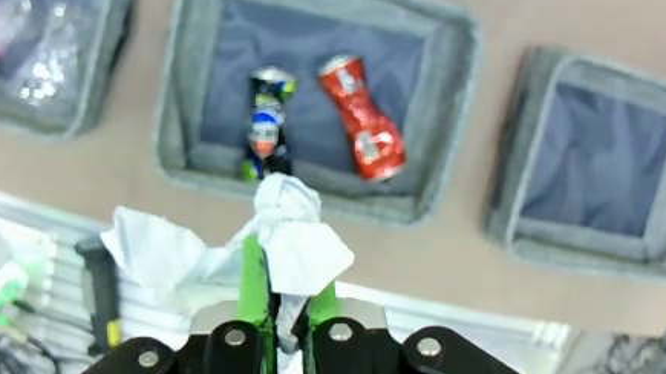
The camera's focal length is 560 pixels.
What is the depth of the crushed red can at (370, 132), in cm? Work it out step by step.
True span: about 13.1 cm
Edges: (338, 55), (389, 177)
Span in the image = sqrt((389 - 338)^2 + (177 - 55)^2) = 132 px
Distance from the camera = focal length * true span / span in the image = 560 * 13.1 / 132 = 55.6 cm
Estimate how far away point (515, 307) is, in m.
0.62
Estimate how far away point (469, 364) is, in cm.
9.4
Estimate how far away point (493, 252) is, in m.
0.61
